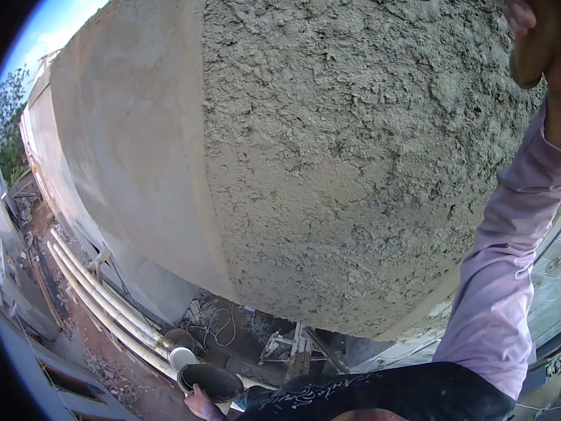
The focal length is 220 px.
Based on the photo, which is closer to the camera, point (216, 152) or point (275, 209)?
point (216, 152)

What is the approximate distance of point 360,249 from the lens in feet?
1.977

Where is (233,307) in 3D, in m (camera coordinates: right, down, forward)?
(-1.094, 2.150, 4.411)

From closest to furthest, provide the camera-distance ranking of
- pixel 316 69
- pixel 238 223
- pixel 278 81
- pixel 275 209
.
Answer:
pixel 316 69, pixel 278 81, pixel 275 209, pixel 238 223

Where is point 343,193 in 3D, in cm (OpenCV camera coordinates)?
(15.1, -4.2, 50.7)

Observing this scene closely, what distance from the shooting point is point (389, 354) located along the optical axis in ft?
3.897

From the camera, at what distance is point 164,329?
3.910 meters

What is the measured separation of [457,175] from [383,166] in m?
0.185

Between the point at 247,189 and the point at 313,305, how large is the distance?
2.060 ft

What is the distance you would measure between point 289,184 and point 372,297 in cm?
55.6

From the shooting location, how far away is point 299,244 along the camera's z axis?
2.219 feet

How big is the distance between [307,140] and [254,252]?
483mm

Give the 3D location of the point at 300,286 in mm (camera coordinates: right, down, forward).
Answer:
(78, 310, 839)

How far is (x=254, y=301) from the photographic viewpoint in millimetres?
1094

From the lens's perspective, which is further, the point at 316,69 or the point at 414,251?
the point at 414,251

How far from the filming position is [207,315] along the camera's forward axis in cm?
406.8

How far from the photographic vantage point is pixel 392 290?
0.673 meters

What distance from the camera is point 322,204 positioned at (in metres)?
0.551

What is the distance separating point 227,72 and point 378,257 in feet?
2.116

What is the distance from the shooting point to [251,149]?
1.705ft

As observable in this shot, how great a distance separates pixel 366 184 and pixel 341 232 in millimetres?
169

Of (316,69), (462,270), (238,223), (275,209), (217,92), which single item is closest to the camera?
(462,270)

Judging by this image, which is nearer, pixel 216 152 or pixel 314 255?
pixel 216 152
